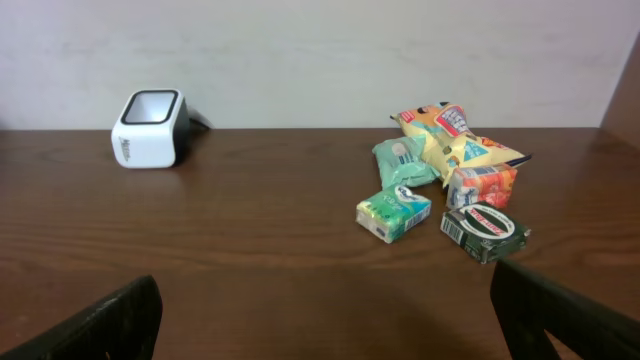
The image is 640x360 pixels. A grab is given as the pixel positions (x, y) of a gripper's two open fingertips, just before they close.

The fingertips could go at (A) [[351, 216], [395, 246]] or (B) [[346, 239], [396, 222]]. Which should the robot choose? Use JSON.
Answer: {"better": "A", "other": "finger_hits_object"}

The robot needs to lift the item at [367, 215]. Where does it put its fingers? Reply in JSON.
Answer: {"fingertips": [[345, 214], [409, 247]]}

